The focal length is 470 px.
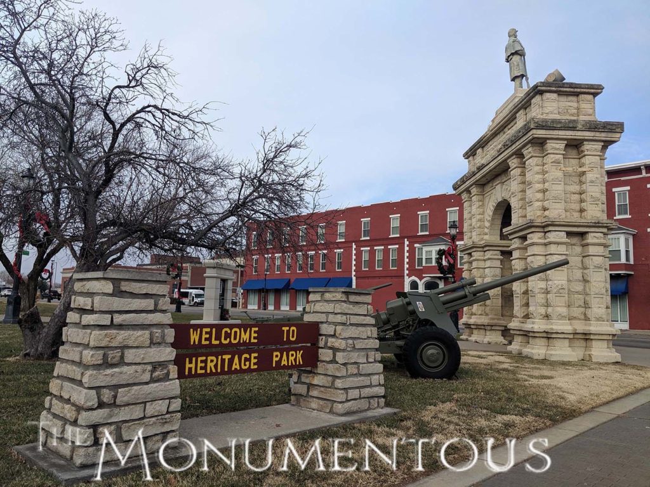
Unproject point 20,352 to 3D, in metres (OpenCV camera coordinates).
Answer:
(-6.85, 2.46, 10.65)

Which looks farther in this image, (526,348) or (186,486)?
(526,348)

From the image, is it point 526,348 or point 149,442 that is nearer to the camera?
point 149,442

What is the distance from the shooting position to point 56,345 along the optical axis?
994 cm

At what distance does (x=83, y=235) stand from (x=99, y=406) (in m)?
5.62

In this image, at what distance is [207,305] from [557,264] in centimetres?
1606

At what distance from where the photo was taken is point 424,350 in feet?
29.0

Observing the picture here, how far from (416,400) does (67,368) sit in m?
4.73

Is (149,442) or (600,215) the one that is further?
(600,215)

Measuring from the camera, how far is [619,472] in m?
4.34

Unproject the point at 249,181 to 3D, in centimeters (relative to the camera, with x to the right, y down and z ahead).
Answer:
(-160, -133, 1006)

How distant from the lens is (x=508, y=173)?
16.8 metres

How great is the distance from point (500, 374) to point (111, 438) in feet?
26.7

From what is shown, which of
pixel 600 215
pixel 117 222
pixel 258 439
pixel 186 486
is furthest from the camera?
pixel 600 215

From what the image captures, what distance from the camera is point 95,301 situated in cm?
396

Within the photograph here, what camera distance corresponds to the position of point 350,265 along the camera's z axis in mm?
44906

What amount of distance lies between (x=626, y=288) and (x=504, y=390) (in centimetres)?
2823

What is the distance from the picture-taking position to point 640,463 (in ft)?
15.1

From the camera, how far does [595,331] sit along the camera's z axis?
13.1 m

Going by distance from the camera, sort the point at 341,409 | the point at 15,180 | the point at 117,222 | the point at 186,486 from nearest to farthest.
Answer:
the point at 186,486 → the point at 341,409 → the point at 117,222 → the point at 15,180

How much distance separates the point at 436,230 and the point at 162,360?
3688cm

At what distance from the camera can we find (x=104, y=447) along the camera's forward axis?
3.81 meters

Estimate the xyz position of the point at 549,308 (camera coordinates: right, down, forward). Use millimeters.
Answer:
(6355, 1843, 13406)
